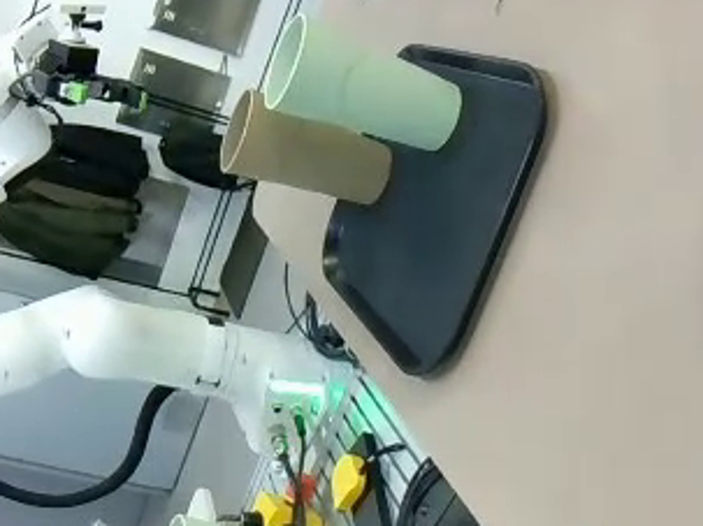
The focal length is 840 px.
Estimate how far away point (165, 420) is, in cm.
472.9
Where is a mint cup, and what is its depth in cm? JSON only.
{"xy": [332, 82], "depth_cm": 66.9}
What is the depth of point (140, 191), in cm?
452.0
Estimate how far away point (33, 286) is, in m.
4.294
